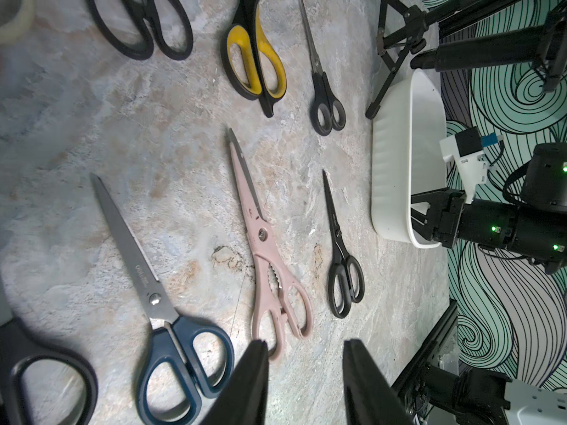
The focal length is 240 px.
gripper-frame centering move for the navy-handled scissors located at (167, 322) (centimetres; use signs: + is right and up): -9.8, -5.1
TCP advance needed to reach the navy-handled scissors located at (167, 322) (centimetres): 5.7
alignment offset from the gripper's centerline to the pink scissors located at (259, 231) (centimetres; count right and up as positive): -4.2, -2.1
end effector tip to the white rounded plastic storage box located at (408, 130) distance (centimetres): 30.2
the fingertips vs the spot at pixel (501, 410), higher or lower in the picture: higher
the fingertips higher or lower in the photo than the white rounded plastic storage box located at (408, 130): lower
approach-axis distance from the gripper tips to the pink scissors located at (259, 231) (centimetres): 12.6
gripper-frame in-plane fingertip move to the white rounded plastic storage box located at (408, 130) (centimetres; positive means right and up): 13.6, 4.1
